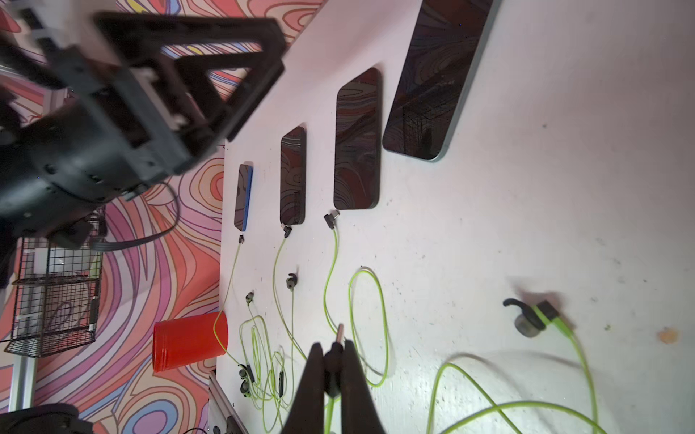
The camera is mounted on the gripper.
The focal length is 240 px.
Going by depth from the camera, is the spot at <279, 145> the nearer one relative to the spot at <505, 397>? no
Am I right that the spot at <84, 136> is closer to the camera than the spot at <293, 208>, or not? yes
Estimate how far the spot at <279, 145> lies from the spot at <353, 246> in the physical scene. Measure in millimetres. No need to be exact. 272 millimetres
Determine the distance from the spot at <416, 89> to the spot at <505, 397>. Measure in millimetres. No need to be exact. 243 millimetres
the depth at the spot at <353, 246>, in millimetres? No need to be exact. 296 millimetres
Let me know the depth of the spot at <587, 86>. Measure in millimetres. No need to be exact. 147 millimetres
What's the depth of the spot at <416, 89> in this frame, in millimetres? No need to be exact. 233 millimetres
